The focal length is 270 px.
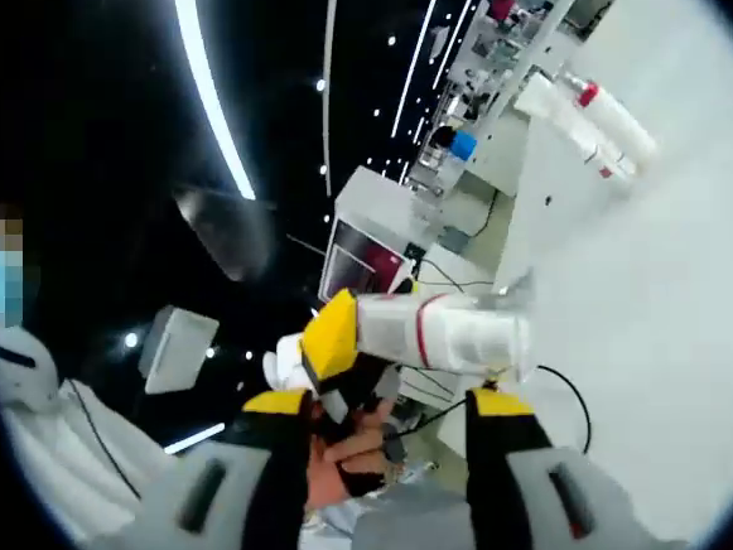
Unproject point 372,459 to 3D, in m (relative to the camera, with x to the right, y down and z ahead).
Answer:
(0.002, 0.149, 0.176)

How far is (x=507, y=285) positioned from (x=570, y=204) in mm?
210

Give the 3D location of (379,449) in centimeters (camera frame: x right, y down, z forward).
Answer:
(0.8, 14.3, 18.2)

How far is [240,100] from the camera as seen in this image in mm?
1836

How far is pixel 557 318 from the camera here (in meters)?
0.282

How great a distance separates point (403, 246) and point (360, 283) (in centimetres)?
400.7

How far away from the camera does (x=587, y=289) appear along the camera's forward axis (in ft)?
0.788

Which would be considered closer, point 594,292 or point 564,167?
point 594,292

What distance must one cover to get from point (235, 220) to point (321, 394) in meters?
0.603

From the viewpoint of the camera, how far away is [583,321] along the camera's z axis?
0.227 meters

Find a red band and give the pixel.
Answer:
(424,333)

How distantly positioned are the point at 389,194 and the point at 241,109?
324.7 centimetres

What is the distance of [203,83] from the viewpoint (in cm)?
116.5

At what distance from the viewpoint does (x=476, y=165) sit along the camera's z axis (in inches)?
105.25

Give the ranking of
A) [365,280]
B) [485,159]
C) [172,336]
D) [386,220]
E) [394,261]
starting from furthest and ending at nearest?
1. [386,220]
2. [485,159]
3. [172,336]
4. [365,280]
5. [394,261]

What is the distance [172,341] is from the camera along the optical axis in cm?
197.1

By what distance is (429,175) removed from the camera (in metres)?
5.086

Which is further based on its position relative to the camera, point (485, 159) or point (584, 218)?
point (485, 159)
